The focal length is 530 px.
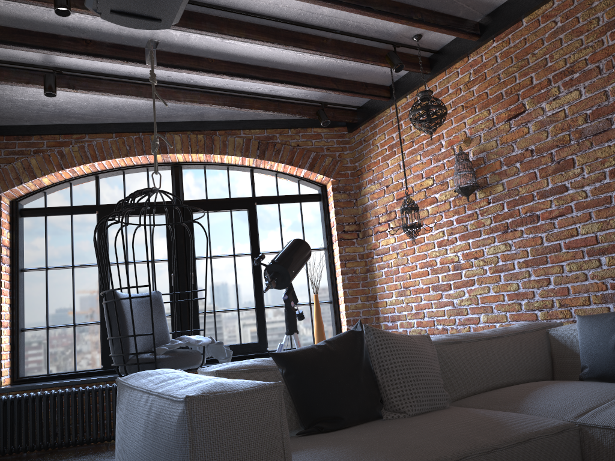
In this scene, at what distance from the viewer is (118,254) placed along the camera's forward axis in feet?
134

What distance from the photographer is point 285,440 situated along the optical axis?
4.48ft

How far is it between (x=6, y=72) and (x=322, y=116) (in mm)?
2437

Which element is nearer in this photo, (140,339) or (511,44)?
(140,339)

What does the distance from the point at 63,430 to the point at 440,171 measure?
3.54m

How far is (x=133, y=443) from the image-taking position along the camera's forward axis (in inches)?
65.1

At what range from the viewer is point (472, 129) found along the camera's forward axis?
3.80 metres

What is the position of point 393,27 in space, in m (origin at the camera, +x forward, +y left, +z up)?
(3.65, -0.59, 1.42)

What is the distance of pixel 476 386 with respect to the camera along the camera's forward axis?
2.54 m

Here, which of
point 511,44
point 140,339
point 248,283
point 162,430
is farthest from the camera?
point 248,283

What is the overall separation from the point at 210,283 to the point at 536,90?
4002 centimetres

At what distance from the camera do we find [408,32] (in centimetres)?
373

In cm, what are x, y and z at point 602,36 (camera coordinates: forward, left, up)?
(295, -163, 109)

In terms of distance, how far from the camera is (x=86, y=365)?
38591 mm

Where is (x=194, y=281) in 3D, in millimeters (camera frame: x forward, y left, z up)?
(4944, 1051, -439)

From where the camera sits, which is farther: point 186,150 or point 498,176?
point 186,150

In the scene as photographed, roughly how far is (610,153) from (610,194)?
0.22 meters

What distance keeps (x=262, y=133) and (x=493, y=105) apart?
7.25 ft

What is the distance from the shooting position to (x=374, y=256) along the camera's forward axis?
4.87 meters

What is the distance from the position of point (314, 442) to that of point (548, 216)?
2.22 m

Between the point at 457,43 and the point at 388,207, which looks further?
the point at 388,207

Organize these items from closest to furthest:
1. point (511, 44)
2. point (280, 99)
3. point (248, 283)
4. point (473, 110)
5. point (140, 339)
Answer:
point (140, 339), point (511, 44), point (473, 110), point (280, 99), point (248, 283)

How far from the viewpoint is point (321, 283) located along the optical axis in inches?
1674
